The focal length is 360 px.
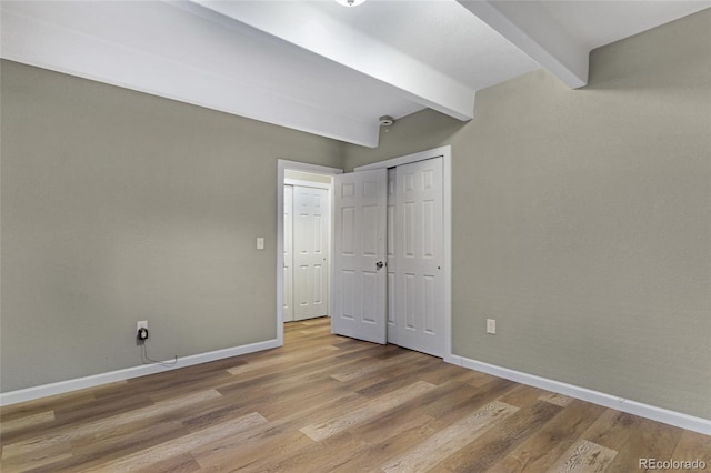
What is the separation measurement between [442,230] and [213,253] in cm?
231

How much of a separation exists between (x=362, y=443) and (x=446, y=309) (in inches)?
69.4

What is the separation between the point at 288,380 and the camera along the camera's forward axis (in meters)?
3.09

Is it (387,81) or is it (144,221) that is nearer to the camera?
(387,81)

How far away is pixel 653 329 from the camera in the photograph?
237 cm

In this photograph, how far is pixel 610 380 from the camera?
2533 millimetres

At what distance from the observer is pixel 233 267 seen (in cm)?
379

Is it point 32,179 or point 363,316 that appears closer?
point 32,179

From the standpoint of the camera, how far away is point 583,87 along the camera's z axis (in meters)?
2.70

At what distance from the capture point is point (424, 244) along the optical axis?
3.80 metres

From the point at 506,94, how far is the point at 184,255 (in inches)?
129

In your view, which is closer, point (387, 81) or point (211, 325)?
point (387, 81)

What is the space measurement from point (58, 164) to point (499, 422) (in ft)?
12.1

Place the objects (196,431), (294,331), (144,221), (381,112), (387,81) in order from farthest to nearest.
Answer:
(294,331)
(381,112)
(144,221)
(387,81)
(196,431)

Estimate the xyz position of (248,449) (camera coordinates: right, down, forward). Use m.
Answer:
(-0.60, 1.20, 2.05)

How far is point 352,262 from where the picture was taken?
4562mm

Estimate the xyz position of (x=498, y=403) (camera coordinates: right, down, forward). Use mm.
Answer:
(1028, 1204, 2613)

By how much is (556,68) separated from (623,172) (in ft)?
2.81

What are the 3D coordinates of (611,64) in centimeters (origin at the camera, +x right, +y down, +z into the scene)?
(182, -122, 257)

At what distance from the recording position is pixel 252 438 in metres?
2.16

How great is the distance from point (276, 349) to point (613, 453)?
10.0 feet

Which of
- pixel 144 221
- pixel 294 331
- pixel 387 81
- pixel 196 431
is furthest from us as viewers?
pixel 294 331

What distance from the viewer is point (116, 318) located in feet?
10.0
